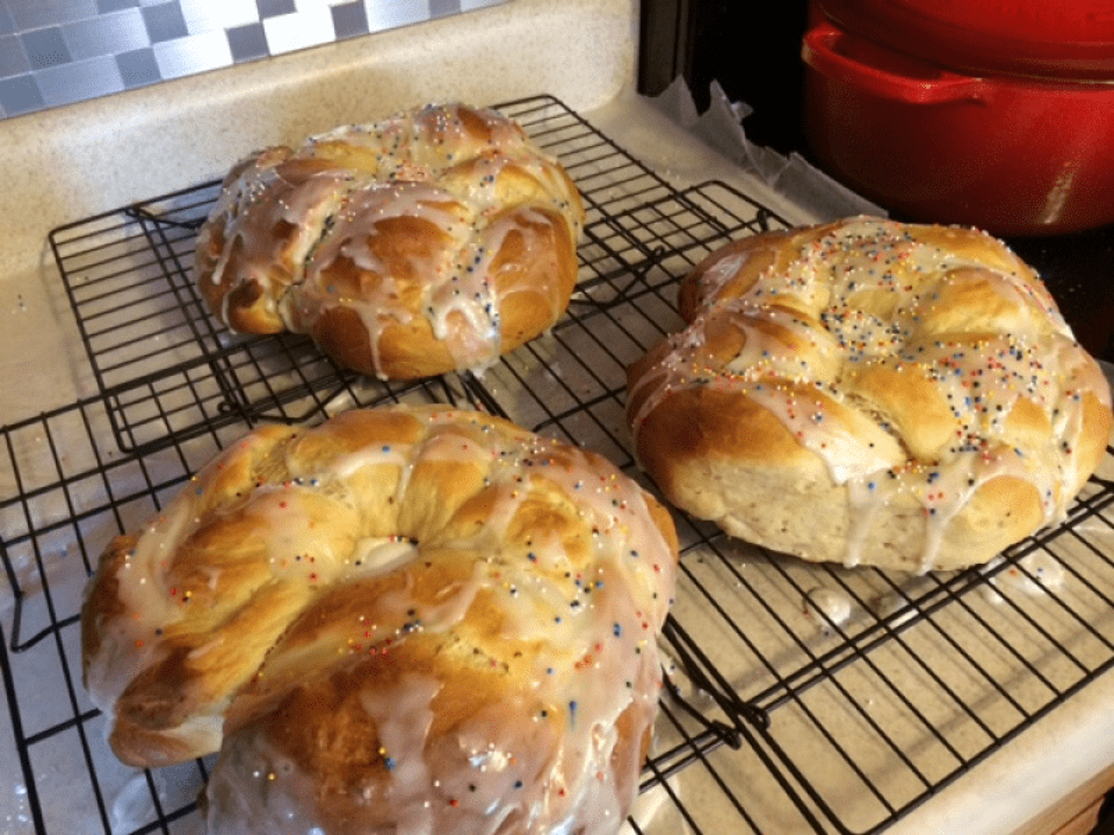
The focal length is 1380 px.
**From where this photo was taken, how far away is the pot handle @ <884, 70>? [m]**
Approx. 0.789m

**In this picture, how far from the camera is the golden brown crust @ <396, 241>? [m]**
Approx. 0.755m

**Looking at this photo, what's the depth of pixel <59, 702>? [m]**
Approx. 0.644m

**depth from camera for pixel <905, 259>
[m]**
Approx. 0.734m

